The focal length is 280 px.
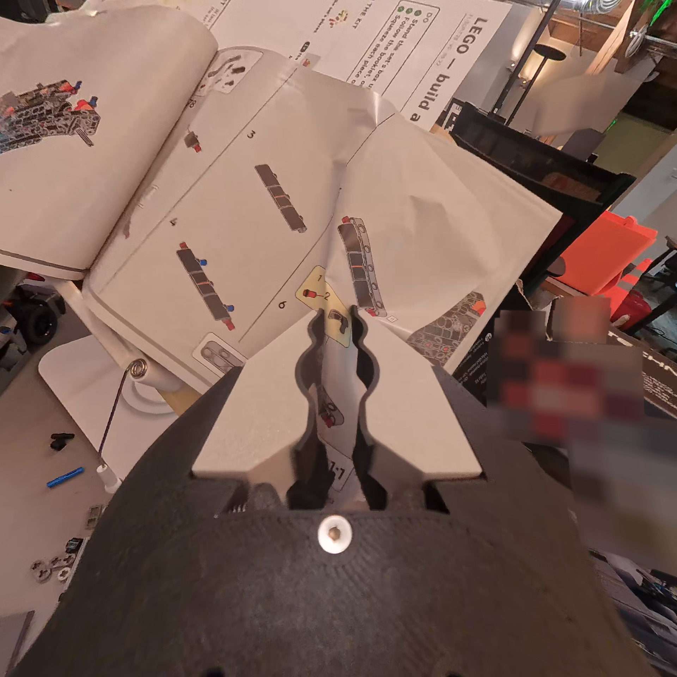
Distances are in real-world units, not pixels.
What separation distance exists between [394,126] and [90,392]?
14.87 inches

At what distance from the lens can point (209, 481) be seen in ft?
0.202

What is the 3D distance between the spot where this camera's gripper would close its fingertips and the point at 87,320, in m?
0.153

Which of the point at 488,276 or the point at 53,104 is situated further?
the point at 53,104

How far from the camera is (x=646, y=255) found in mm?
4247

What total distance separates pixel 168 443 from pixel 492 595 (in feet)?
0.232

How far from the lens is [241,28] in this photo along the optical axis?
216 mm

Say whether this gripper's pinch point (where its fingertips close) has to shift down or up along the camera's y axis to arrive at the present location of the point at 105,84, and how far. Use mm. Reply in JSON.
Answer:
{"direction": "up", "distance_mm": 144}

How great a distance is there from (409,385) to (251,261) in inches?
4.73

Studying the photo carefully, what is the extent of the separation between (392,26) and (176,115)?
0.157 meters

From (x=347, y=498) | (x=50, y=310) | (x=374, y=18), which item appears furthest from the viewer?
(x=50, y=310)

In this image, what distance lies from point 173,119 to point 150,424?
11.00 inches

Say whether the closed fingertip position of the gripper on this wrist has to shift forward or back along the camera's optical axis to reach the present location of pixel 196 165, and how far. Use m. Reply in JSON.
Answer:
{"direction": "forward", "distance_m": 0.027}

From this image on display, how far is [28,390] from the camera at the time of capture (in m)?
0.292

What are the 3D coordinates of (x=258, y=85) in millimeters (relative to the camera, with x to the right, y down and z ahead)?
(-51, -162, 182)

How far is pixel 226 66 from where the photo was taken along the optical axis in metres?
0.194

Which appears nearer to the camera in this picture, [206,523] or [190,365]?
[206,523]

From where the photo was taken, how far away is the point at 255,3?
217 millimetres

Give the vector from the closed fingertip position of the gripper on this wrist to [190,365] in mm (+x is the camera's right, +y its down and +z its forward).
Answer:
(-83, 30, 6)

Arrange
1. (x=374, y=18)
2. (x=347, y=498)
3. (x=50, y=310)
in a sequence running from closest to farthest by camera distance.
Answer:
(x=347, y=498), (x=374, y=18), (x=50, y=310)

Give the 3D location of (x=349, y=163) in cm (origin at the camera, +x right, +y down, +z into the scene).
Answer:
(0.6, -10.0, 16.2)

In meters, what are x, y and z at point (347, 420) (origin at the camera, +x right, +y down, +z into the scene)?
(0.005, 0.042, 0.146)

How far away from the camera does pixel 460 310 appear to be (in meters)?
0.149

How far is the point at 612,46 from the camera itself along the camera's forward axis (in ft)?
12.805

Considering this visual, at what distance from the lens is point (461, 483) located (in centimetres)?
6.2
